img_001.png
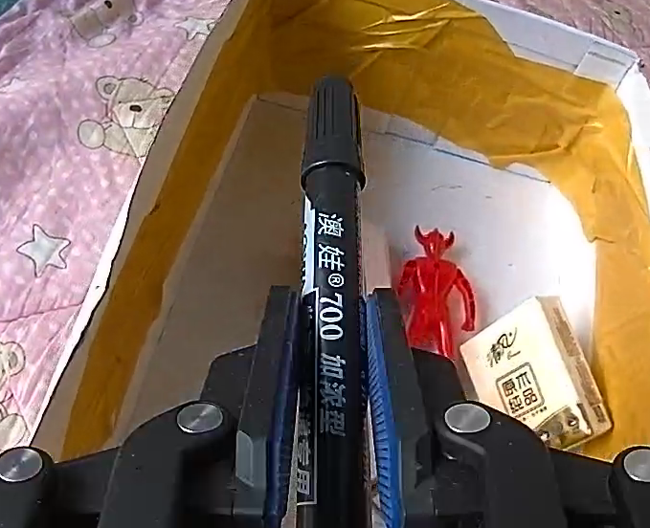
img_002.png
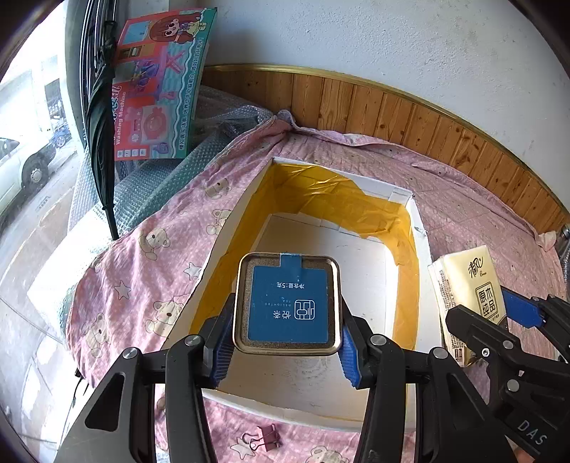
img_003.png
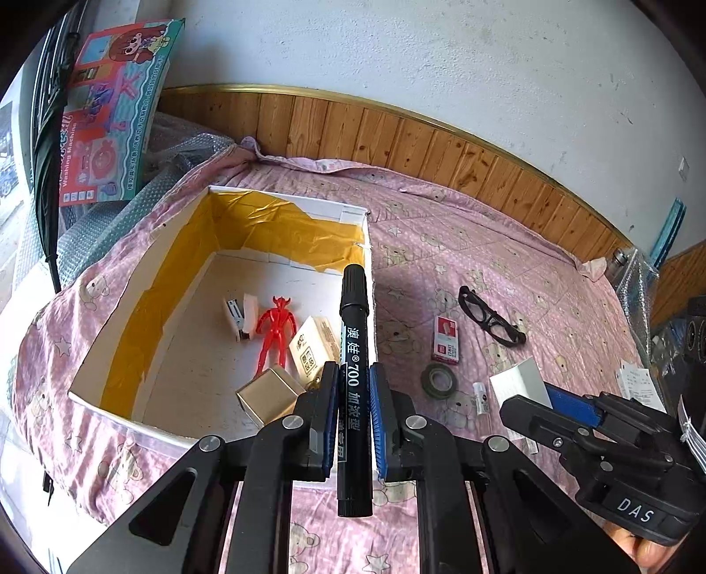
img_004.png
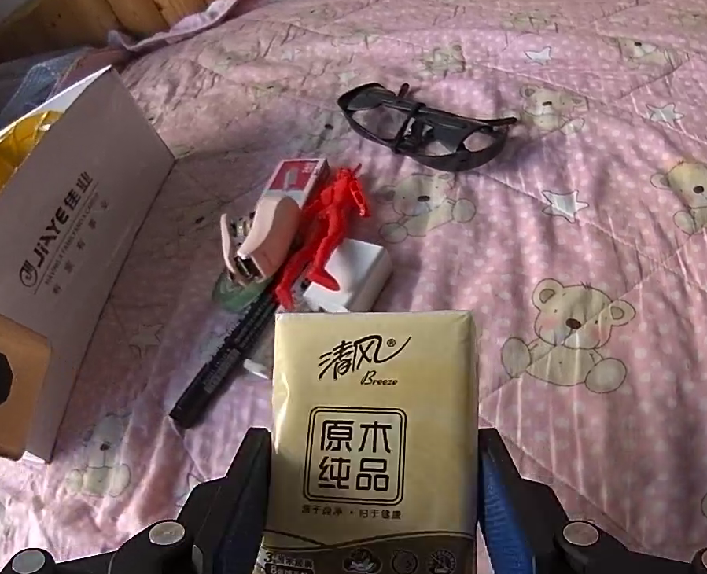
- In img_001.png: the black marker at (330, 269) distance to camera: 13 centimeters
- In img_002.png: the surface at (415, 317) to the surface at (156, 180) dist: 61 centimeters
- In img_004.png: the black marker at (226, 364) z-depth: 26 centimeters
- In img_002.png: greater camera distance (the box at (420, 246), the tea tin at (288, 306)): The box
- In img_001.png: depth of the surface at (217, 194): 33 centimeters
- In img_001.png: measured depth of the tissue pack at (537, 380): 26 centimeters
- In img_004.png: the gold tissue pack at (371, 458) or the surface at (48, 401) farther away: The surface at (48, 401)
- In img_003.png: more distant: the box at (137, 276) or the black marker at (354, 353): The box
